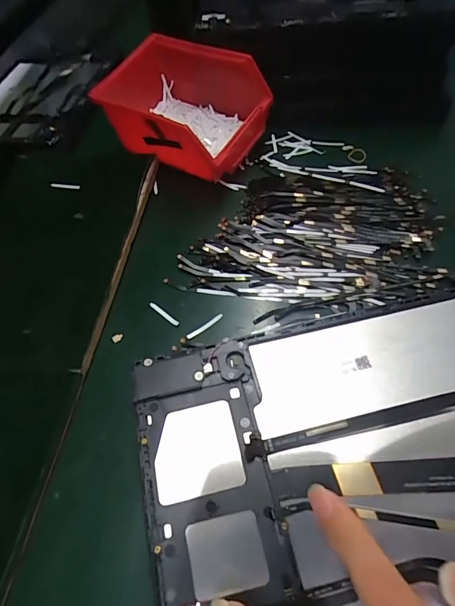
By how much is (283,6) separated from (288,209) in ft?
0.81

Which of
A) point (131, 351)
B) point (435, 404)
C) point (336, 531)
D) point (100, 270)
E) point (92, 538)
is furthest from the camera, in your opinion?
point (100, 270)

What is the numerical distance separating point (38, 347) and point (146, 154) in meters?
0.23

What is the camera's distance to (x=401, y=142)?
0.42 meters

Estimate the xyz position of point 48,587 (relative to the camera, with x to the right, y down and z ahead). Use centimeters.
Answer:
(-9.3, 14.7, 20.7)

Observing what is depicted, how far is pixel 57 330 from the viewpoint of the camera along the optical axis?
0.937 feet

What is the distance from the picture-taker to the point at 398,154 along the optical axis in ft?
1.38

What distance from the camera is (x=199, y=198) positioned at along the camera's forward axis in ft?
1.24

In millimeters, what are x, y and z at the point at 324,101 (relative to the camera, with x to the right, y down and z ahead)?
(101, -211, 401)

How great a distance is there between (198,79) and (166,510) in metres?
0.40

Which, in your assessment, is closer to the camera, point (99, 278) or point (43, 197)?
point (99, 278)

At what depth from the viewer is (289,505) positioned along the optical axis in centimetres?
18.3

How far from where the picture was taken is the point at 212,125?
406 millimetres

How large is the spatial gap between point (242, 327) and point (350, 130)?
0.859 feet

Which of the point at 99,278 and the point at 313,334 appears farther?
the point at 99,278

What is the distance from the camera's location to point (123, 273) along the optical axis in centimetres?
31.6

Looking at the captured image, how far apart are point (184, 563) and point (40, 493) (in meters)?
0.10

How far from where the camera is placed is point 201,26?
1.217ft

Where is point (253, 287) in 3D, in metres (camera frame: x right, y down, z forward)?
(0.020, -0.013, 0.311)

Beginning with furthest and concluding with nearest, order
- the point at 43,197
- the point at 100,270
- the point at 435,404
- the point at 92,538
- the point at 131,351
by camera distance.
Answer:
1. the point at 43,197
2. the point at 100,270
3. the point at 131,351
4. the point at 92,538
5. the point at 435,404

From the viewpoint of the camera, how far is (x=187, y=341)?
28.6 centimetres

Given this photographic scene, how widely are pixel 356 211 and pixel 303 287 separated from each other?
0.320 feet

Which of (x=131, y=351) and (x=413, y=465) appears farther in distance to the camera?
(x=131, y=351)
